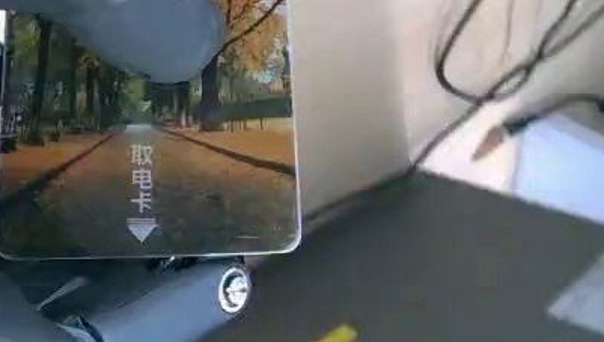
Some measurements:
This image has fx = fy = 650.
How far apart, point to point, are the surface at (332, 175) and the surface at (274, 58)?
35.1 centimeters
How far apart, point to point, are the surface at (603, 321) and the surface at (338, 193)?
20.6 centimeters
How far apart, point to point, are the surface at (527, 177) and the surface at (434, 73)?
19.9 centimeters
